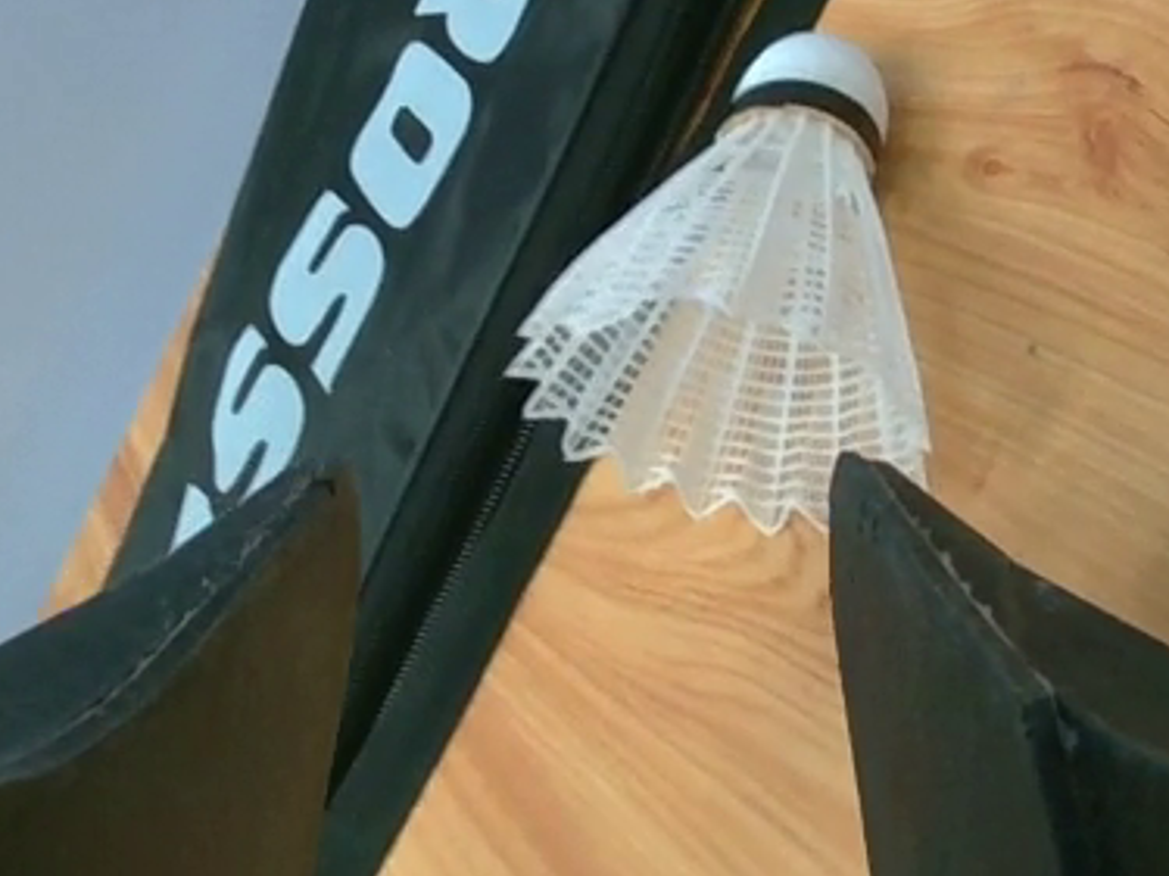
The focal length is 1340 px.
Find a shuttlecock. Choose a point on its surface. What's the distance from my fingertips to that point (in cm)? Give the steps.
Where the fingertips would meet: at (544, 488), depth ≈ 14.9 cm
Shuttlecock: at (643, 325), depth ≈ 19.3 cm
Ahead = object depth − fingertip depth = 19.3 − 14.9 = 4.4 cm
Right of the fingertips ≈ 1.3 cm
Down from the fingertips ≈ -1.8 cm
Distance = √(ahead² + right² + down²) = √(4.4² + 1.3² + (-1.8)²) = 4.9 cm
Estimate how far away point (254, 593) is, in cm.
10.4
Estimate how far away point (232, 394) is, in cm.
35.5
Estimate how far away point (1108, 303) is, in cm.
19.0
